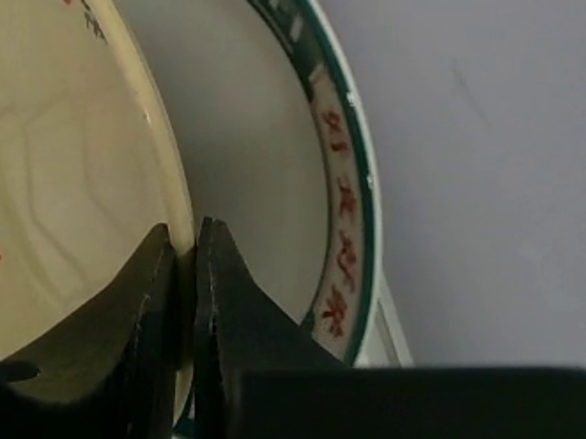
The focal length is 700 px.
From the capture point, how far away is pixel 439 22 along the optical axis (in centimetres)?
39.4

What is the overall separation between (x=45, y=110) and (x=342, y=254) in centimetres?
9.1

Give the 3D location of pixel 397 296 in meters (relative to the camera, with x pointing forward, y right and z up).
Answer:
(0.470, 0.066, -0.049)

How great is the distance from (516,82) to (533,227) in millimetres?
78

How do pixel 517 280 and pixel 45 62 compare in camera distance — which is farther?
pixel 517 280

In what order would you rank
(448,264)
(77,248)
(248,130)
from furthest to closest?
(448,264) > (248,130) > (77,248)

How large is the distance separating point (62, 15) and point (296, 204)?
0.09m

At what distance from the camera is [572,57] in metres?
0.34

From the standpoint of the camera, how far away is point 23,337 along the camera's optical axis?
0.706 ft

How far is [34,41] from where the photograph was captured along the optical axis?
0.17 metres

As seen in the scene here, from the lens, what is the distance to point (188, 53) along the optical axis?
0.745 feet

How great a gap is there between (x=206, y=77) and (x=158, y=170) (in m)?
0.11

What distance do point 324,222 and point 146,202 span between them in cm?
6.0

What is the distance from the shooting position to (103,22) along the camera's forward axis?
4.92 inches

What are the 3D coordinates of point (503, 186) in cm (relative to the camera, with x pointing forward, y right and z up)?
(39.6, 11.4, 1.9)

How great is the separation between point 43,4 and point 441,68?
28.5 cm

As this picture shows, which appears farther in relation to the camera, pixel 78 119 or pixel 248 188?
pixel 248 188

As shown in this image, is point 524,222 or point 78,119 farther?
point 524,222

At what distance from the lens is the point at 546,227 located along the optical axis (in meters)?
0.38

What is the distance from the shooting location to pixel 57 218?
201mm

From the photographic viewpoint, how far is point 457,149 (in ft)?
1.35

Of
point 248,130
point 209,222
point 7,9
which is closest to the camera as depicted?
point 209,222

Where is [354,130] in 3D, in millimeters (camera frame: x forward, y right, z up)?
(174, 15, 22)
